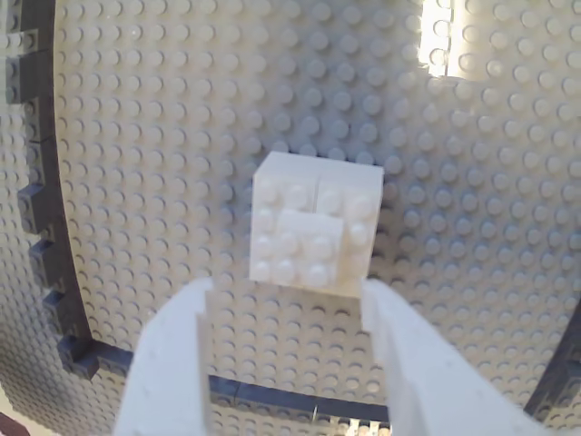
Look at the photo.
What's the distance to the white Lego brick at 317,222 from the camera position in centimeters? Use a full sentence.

From the look of it, the white Lego brick at 317,222 is 12.4 cm from the camera.

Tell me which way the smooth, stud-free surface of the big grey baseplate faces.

The big grey baseplate isn't smooth on the side in view; it is covered in round studs.

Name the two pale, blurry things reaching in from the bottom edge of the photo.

The gripper's fingers

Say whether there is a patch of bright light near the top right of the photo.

Yes, there is a bright patch of light near the top right.

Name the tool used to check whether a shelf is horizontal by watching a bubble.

A spirit level

